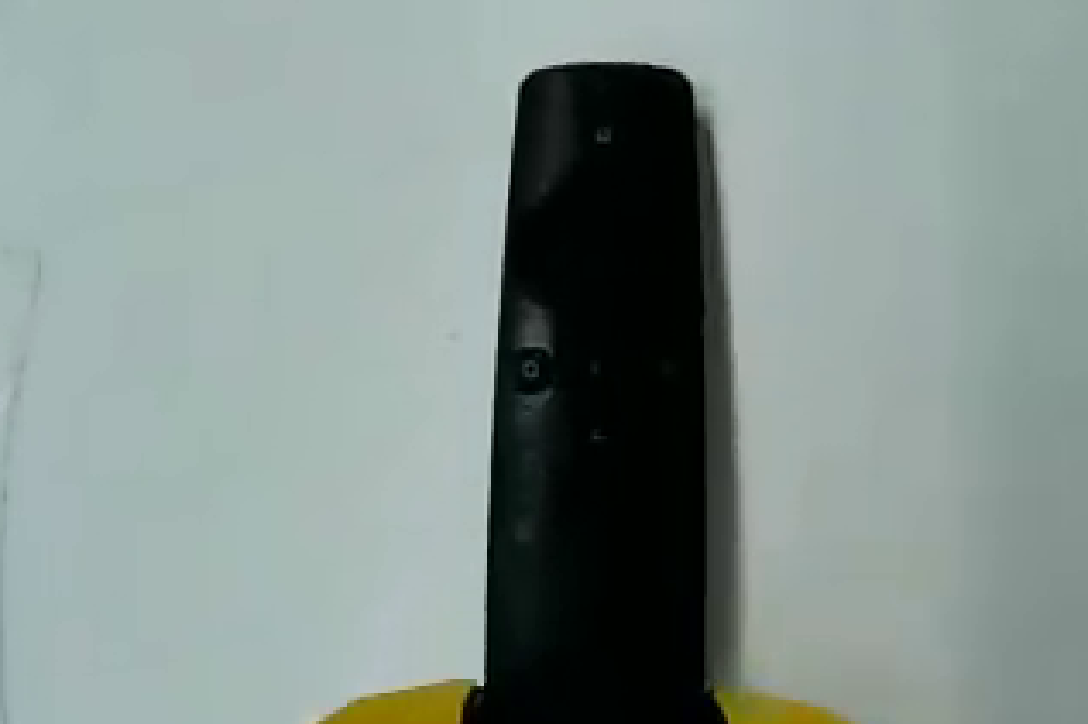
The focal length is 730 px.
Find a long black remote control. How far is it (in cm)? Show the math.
Position in the image: (598, 440)
Edges: (492, 456), (705, 456)
Size in pixels = 705 - 492 = 213 px
Actual size ≈ 3.6 cm
Distance from the camera = focal length * actual size / size in pixels = 730 * 3.6 / 213 = 12.3 cm
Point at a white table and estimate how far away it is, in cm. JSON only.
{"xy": [1082, 132], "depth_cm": 12.9}
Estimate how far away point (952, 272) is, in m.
0.131
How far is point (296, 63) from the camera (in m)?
0.199
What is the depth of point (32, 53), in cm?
28.1
